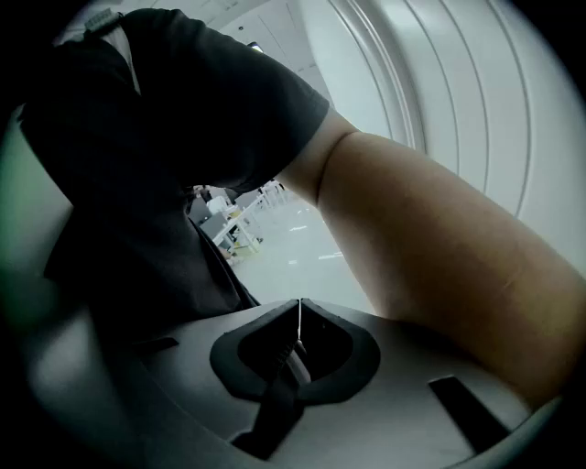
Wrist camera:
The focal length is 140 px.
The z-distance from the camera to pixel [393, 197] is 7.4 centimetres.
